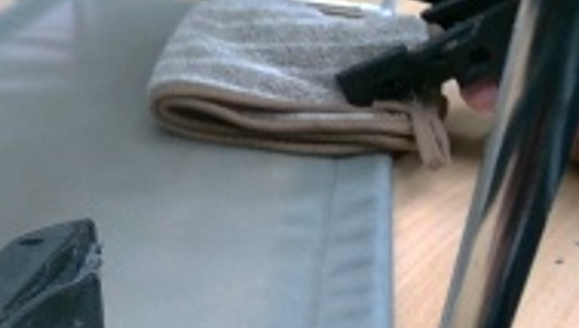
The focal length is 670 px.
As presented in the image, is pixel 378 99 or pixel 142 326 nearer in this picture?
pixel 142 326

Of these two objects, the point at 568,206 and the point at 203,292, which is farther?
the point at 568,206

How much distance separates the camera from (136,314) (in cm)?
22.5

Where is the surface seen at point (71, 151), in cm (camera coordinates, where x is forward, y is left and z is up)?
(31.6, 10.4, 0.6)

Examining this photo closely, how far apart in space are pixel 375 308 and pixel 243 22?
188 mm

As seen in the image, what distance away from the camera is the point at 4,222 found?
0.859 ft

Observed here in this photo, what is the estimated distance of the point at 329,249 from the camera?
0.268 metres

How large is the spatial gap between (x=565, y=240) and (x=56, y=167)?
231 mm

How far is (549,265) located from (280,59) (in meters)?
0.167

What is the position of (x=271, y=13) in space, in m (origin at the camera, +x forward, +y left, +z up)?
(0.368, 0.010, 0.081)

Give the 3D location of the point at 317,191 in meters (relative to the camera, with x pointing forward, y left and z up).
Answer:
(0.307, -0.013, -0.013)

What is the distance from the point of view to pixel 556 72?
0.079m

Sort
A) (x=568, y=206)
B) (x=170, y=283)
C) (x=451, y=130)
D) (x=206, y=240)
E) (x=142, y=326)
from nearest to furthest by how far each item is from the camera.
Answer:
(x=142, y=326), (x=170, y=283), (x=206, y=240), (x=568, y=206), (x=451, y=130)

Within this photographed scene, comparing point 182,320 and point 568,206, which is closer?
point 182,320

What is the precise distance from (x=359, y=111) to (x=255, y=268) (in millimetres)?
115

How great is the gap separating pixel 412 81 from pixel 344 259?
10.4 centimetres

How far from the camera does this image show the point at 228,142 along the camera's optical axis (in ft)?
1.112

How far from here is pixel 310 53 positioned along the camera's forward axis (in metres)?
0.350

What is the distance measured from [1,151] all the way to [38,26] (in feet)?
0.584

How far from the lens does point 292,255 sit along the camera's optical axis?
26.3 cm

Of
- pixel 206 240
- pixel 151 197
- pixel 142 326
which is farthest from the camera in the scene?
pixel 151 197

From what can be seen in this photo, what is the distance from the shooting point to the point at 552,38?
7.7cm

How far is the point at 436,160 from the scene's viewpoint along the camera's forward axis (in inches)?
12.85
